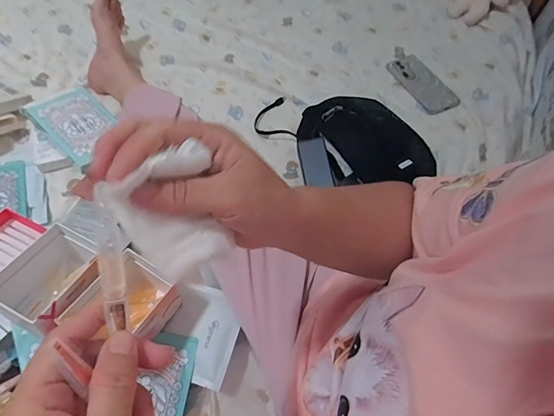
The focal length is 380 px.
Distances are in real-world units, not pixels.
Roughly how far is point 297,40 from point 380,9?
0.267 meters

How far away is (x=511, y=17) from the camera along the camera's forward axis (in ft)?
3.296

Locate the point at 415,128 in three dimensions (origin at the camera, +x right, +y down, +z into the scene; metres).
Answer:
(0.279, -0.160, 0.773)

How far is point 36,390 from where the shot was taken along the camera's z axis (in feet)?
0.526

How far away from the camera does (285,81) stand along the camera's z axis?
82.4 cm

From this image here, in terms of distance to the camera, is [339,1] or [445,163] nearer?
[445,163]

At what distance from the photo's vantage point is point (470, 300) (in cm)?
24.2

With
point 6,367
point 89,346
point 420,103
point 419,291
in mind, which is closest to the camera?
point 89,346

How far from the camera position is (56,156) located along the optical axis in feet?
2.245

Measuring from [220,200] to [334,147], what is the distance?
0.538 m

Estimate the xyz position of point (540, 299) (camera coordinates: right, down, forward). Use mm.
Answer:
(139, 48, 204)

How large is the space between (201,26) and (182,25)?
0.143ft

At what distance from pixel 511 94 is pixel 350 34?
0.394m

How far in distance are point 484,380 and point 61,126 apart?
2.408ft

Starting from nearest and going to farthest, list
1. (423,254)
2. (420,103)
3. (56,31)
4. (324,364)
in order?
(423,254), (324,364), (420,103), (56,31)

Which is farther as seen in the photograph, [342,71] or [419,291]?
[342,71]

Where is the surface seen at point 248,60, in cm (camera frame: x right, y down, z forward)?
(-6.5, -33.2, 86.6)

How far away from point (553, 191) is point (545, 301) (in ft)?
0.214

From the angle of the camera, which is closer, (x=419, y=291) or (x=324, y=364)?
(x=419, y=291)

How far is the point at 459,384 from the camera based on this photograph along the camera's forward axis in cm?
21.6

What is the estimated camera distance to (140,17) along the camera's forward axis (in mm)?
966

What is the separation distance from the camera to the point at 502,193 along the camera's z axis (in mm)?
265

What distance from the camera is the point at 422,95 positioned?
0.829m
